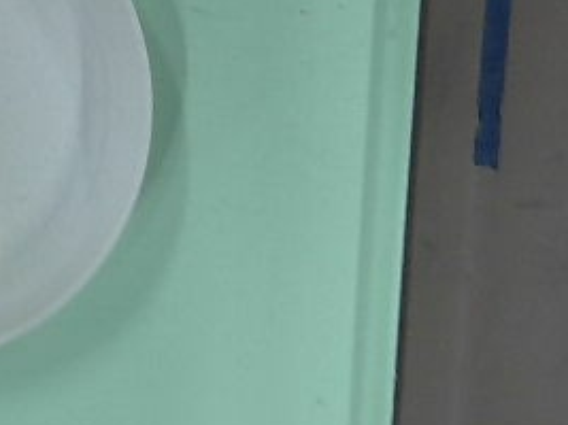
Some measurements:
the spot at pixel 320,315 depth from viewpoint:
409 mm
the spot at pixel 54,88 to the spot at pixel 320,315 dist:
141 mm
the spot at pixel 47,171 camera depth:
383 mm
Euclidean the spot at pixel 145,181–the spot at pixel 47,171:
39 mm
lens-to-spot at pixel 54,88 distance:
378 mm
